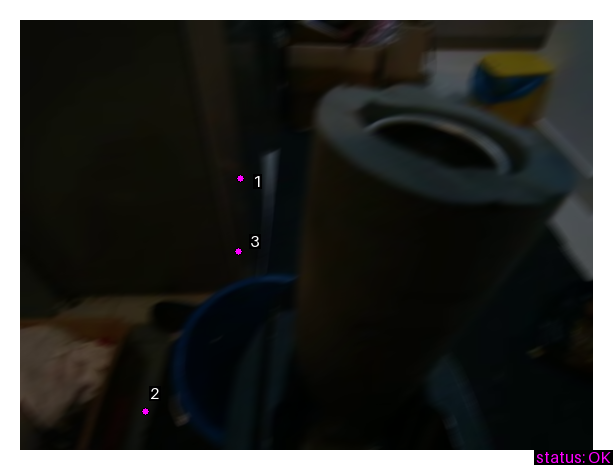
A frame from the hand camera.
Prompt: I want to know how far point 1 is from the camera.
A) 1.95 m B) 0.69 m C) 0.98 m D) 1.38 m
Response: B)

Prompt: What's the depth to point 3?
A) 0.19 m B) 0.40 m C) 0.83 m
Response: C)

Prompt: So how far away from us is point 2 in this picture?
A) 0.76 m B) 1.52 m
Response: A)

